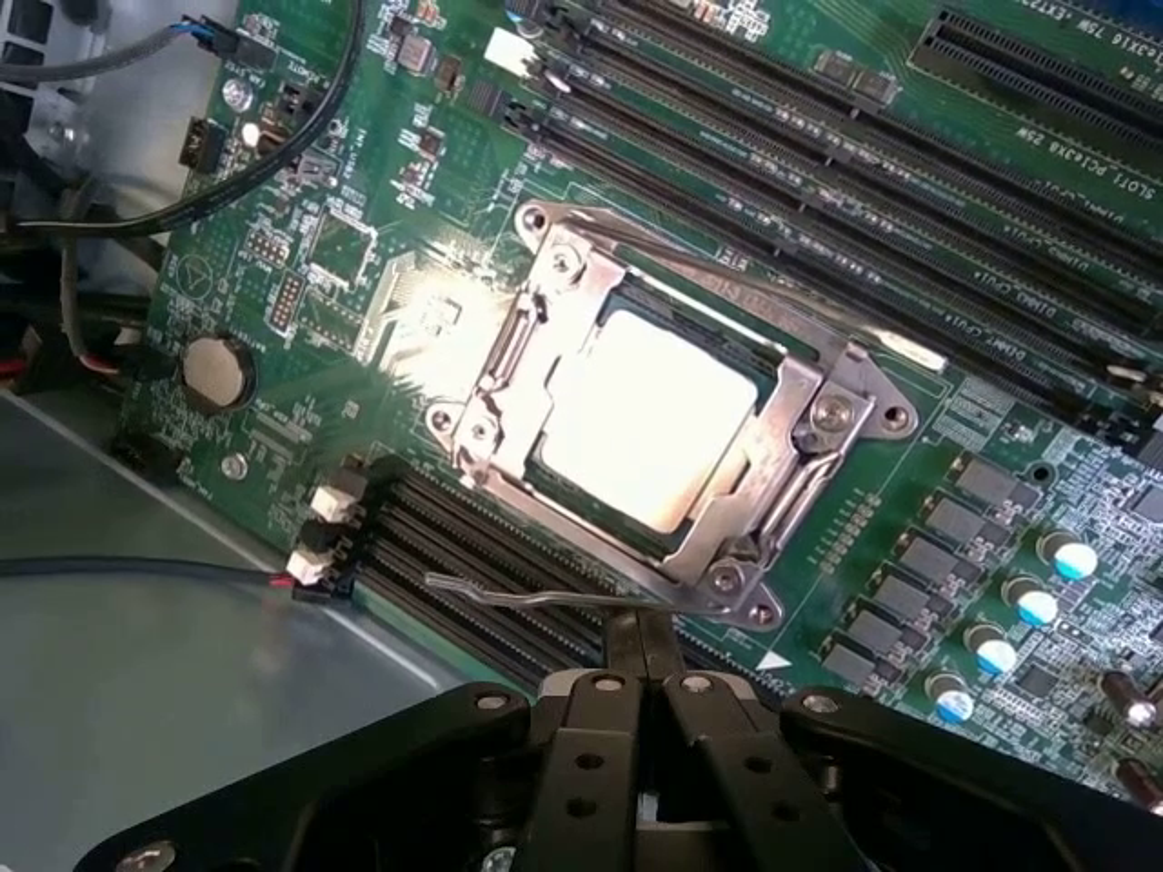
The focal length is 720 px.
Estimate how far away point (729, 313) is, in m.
0.160
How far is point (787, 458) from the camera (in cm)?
15.9
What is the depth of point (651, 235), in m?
0.163
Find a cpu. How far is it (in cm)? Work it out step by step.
Pixel: (651, 420)
Edges: (594, 496), (692, 344)
Size in pixels = √((692 - 594)² + (496 - 344)²) = 181 px
True size ≈ 4.3 cm
Distance = focal length · true size / size in pixels = 720 · 4.3 / 181 = 17.1 cm
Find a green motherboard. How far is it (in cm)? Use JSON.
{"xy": [1018, 527], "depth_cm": 15.5}
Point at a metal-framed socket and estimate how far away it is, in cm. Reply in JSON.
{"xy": [829, 409], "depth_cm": 15.5}
